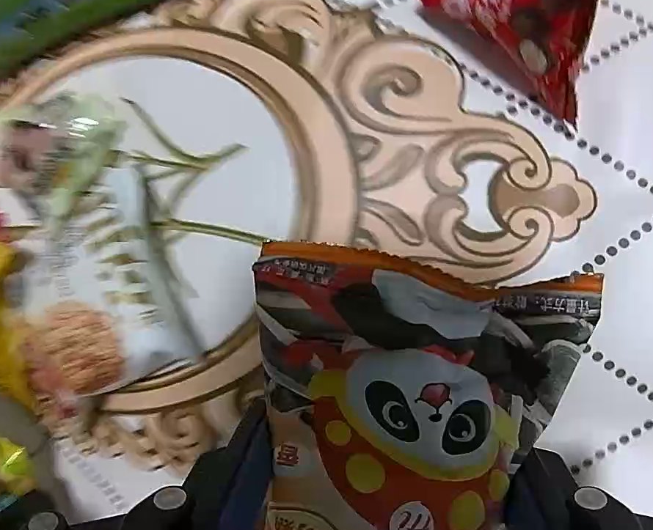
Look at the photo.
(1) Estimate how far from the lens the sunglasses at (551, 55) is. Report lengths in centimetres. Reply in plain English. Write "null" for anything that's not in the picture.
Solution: null
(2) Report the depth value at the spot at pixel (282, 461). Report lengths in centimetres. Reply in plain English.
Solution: It's roughly 10.5 centimeters from the lens.
